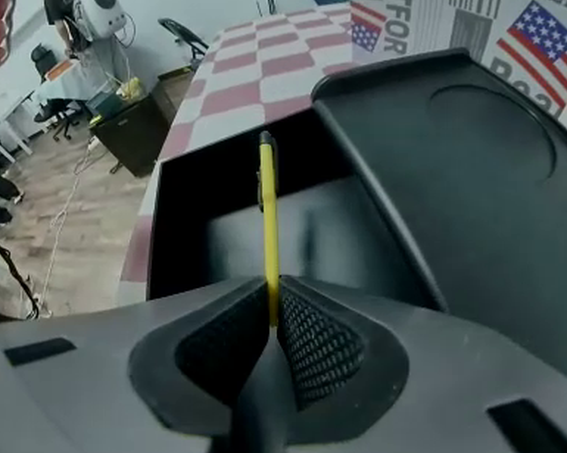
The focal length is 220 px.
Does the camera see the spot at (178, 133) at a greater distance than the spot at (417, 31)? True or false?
true

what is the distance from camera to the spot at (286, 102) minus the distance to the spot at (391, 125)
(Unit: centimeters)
Approximately 13.5 centimeters.

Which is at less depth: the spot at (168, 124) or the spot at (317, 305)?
It's the spot at (317, 305).

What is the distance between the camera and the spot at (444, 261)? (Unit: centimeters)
Maybe 7.5 centimeters.

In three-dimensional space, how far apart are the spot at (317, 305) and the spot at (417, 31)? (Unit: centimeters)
approx 27.1 centimeters

